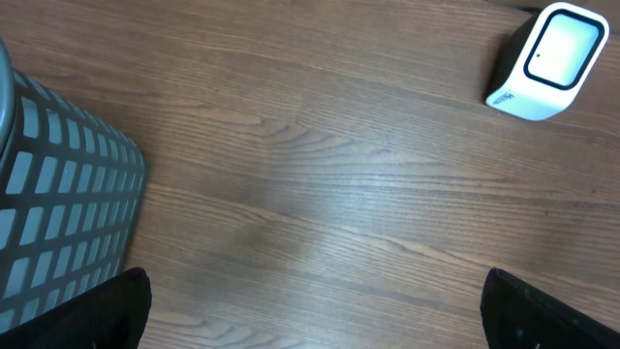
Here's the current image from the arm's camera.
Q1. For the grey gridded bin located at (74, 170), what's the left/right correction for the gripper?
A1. The left/right displacement of the grey gridded bin located at (74, 170) relative to the tool tip is 18.7 centimeters to the left.

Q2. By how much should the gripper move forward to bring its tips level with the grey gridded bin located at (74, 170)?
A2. In the pointing direction, the distance still to close between the jaws and the grey gridded bin located at (74, 170) is 15.1 centimeters.

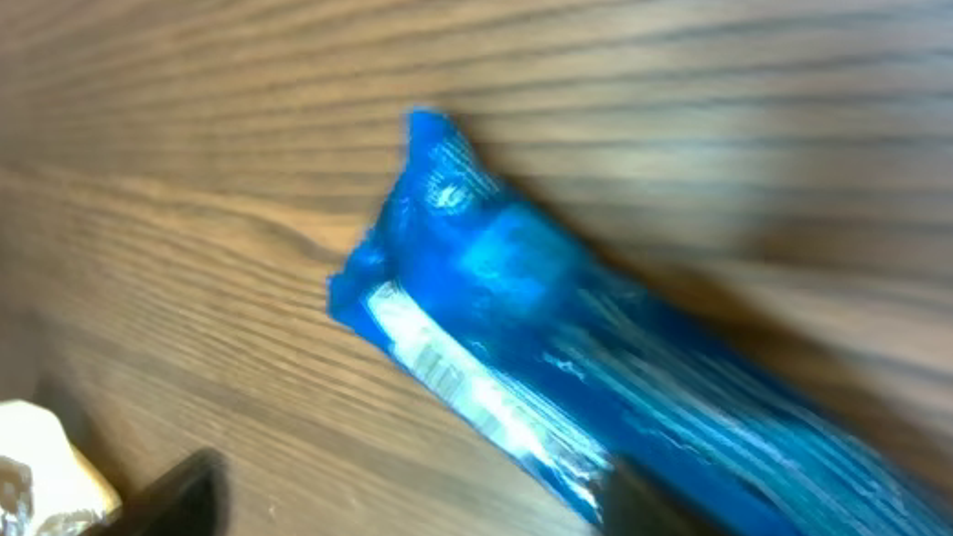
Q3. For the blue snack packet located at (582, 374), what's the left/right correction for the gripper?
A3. The left/right displacement of the blue snack packet located at (582, 374) relative to the tool tip is 3.6 centimeters to the right.

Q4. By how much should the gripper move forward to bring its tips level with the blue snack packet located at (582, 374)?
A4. In the pointing direction, the distance still to close between the jaws and the blue snack packet located at (582, 374) is 2.9 centimeters.

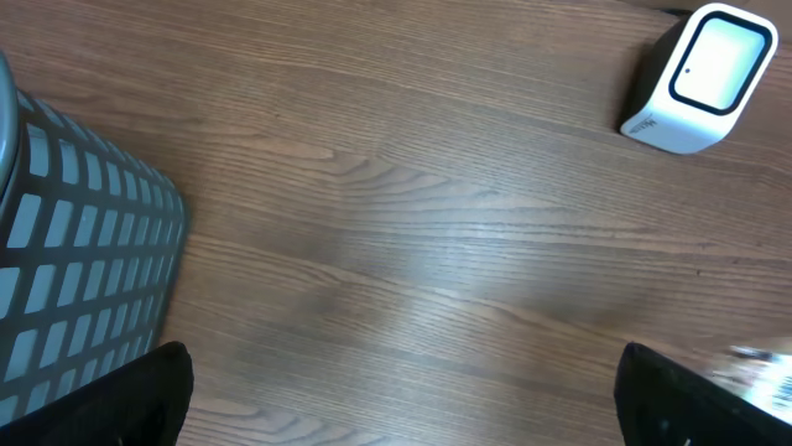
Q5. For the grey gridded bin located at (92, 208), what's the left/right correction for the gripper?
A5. The left/right displacement of the grey gridded bin located at (92, 208) relative to the tool tip is 18.5 centimeters to the left.

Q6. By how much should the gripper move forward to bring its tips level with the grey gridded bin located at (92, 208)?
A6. In the pointing direction, the distance still to close between the jaws and the grey gridded bin located at (92, 208) is 14.9 centimeters.

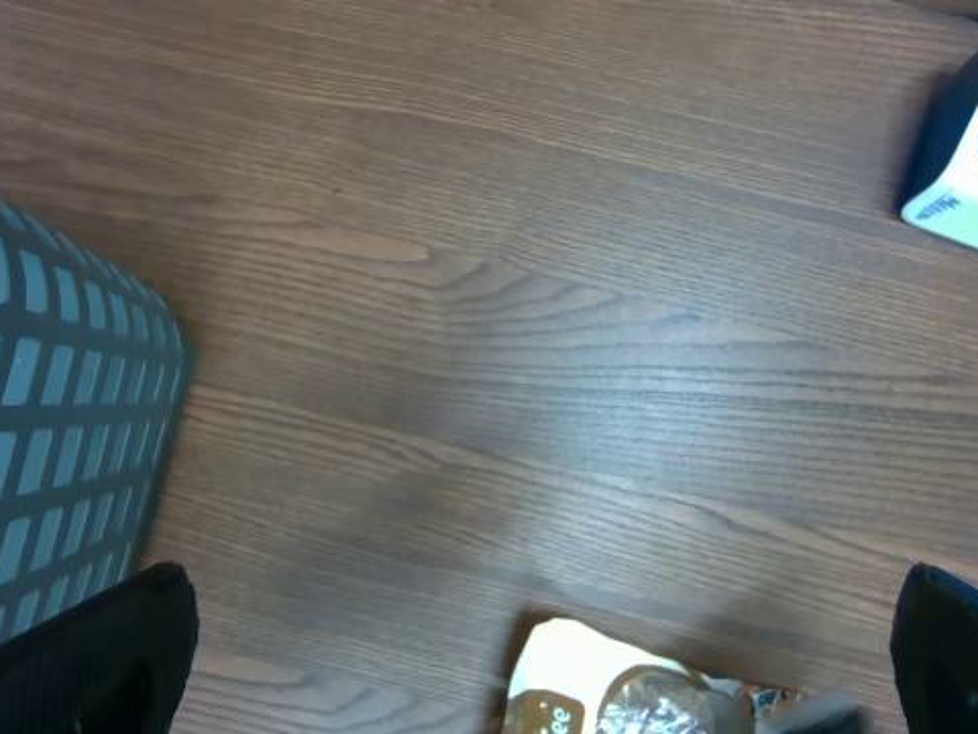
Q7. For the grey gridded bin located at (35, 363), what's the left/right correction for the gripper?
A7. The left/right displacement of the grey gridded bin located at (35, 363) relative to the tool tip is 18.7 centimeters to the left.

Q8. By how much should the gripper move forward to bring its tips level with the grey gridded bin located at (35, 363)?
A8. In the pointing direction, the distance still to close between the jaws and the grey gridded bin located at (35, 363) is 15.0 centimeters.

